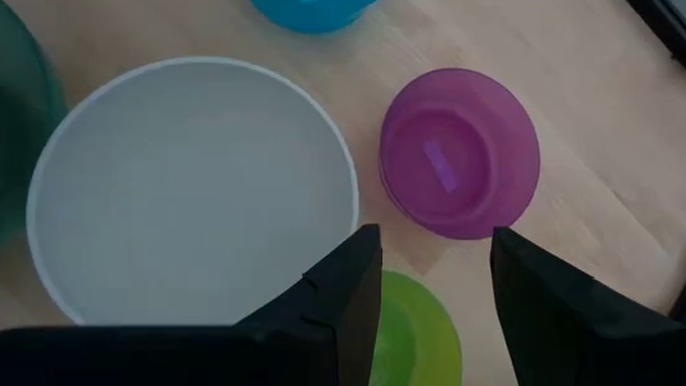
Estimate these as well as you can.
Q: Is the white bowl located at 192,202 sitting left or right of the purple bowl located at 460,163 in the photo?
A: Left.
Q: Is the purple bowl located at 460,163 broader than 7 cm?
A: Yes.
